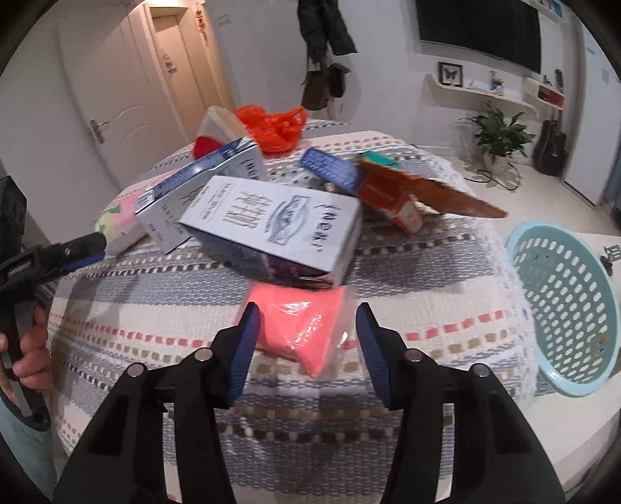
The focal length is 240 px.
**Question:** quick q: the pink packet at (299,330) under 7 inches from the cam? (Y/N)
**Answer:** Y

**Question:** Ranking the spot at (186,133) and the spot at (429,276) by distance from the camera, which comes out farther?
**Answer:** spot at (186,133)

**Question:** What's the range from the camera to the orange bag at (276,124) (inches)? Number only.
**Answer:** 10.3

